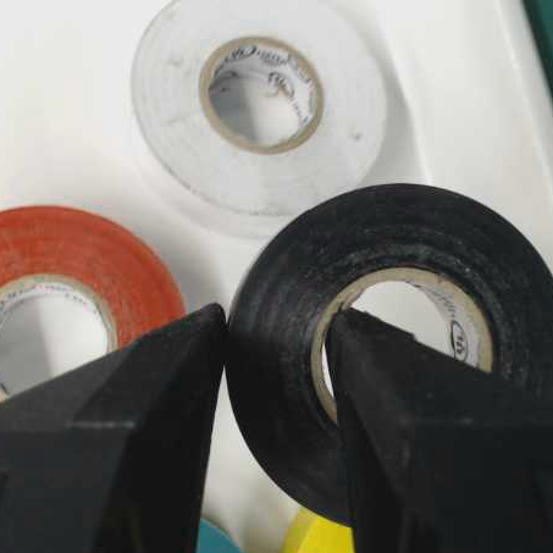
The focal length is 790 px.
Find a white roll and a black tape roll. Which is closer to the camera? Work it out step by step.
White roll: pixel (296, 48), depth ≈ 24.1 cm
Black tape roll: pixel (429, 237), depth ≈ 15.3 cm
Compare the depths: 15.3 < 24.1
Closer to the camera: black tape roll
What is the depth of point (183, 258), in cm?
23.6
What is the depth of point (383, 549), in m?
0.114
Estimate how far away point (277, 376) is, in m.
0.153
